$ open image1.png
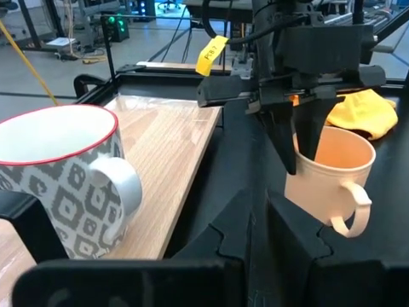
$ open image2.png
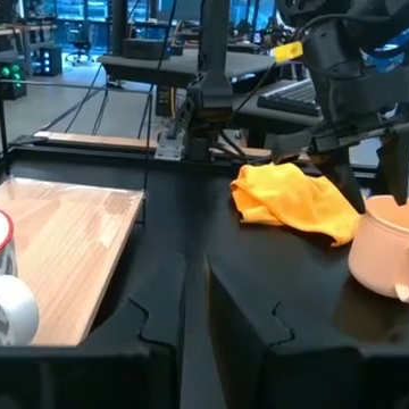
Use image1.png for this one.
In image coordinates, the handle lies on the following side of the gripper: right.
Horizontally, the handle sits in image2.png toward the left.
